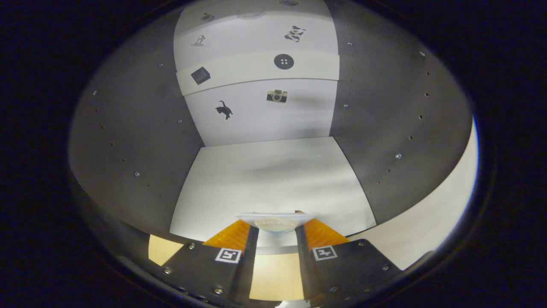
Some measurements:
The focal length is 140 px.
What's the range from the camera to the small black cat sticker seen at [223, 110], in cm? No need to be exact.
29

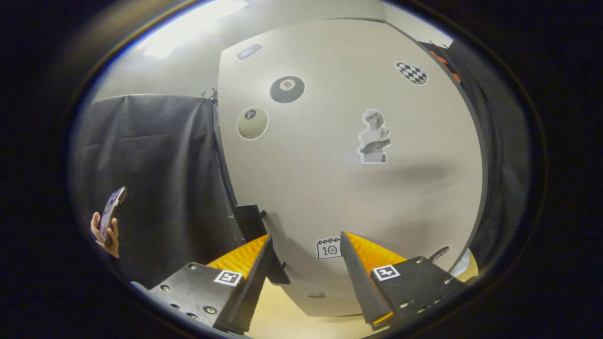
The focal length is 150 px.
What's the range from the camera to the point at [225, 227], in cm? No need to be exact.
54

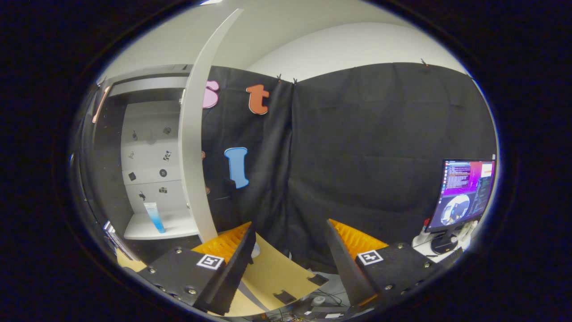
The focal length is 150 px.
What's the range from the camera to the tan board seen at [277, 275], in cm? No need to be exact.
45

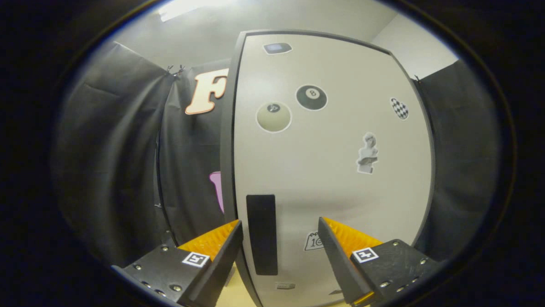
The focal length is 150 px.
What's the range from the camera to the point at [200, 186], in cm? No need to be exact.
47

